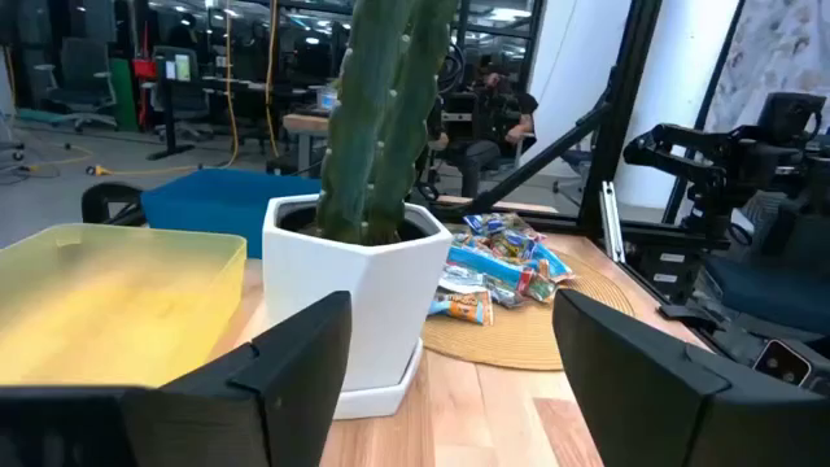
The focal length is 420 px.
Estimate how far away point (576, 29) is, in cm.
410.3
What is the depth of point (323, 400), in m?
0.085
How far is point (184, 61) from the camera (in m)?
3.916
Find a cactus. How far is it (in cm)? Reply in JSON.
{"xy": [376, 125], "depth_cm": 27.4}
